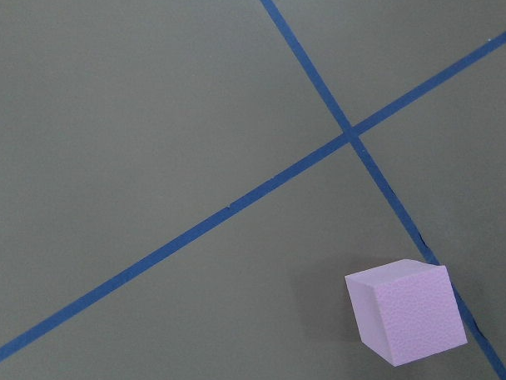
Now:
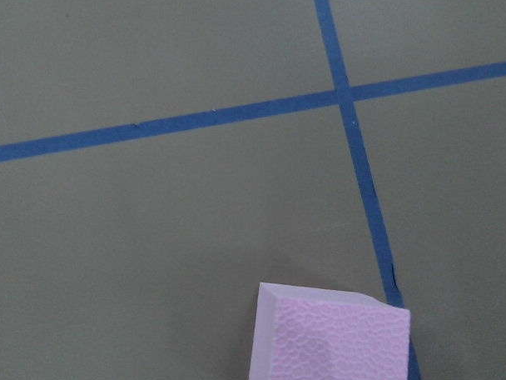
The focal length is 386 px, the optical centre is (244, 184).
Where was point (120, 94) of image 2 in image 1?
[209, 191]
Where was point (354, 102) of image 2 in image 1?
[359, 136]
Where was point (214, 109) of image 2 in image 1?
[273, 177]
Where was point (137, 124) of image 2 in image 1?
[229, 206]
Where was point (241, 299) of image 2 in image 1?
[336, 290]
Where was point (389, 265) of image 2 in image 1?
[417, 233]
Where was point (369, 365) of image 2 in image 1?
[434, 303]
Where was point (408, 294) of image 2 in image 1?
[434, 247]
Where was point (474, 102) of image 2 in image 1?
[434, 106]
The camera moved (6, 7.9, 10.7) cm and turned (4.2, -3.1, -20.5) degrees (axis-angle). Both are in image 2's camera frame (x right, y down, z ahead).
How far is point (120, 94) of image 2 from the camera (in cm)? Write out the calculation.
Match in image 1: (209, 191)
Lens distortion: small
Corrected for the turn = (209, 191) rotated by (-4.2, 3.1, 20.5) degrees = (224, 210)
Shift in y = 210 - 94 = 116 px
Pixels from centre = 210 - 184 = 26 px
Depth = (focal length * move down - pixels from centre * move ahead) / shift = (386 * 7.9 - 26 * 10.7) / 116 = (3049.4 - 278.2) / 116 = 2771.2 / 116 = 23.9 cm
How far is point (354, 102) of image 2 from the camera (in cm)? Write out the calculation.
Match in image 1: (359, 136)
Lens distortion: small
Corrected for the turn = (359, 136) rotated by (-4.2, 3.1, 20.5) degrees = (386, 211)
Shift in y = 211 - 102 = 109 px
Pixels from centre = 211 - 184 = 27 px
Depth = (focal length * move down - pixels from centre * move ahead) / shift = (386 * 7.9 - 27 * 10.7) / 109 = (3049.4 - 288.9) / 109 = 2760.5 / 109 = 25.3 cm
